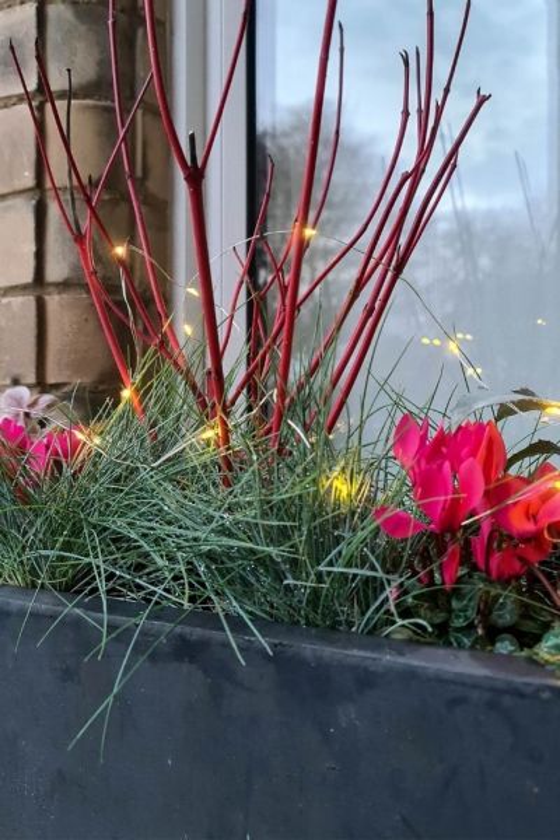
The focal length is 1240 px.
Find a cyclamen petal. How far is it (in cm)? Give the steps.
Pixel: (434, 493)
Opposite edges: (434, 465), (437, 531)
Span in pixels = √((437 − 434)² + (531 − 465)²) = 66 px
Physical span ≈ 2.8 cm
Depth = focal length × physical span / span in pixels = 1240 × 2.8 / 66 = 52.6 cm
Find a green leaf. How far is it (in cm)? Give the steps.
Pixel: (499, 402)
Opposite edges: (451, 409), (548, 401)
Span in pixels = √((548 − 451)² + (409 − 401)²) = 97 px
Physical span ≈ 4.4 cm
Depth = focal length × physical span / span in pixels = 1240 × 4.4 / 97 = 56.2 cm
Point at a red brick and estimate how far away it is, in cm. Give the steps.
Pixel: (74, 342)
Opposite edges: (60, 294), (87, 381)
Span in pixels = √((87 − 60)² + (381 − 294)²) = 91 px
Physical span ≈ 7.5 cm
Depth = focal length × physical span / span in pixels = 1240 × 7.5 / 91 = 102.2 cm
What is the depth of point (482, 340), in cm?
119.2
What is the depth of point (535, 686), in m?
0.462
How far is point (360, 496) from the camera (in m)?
0.602
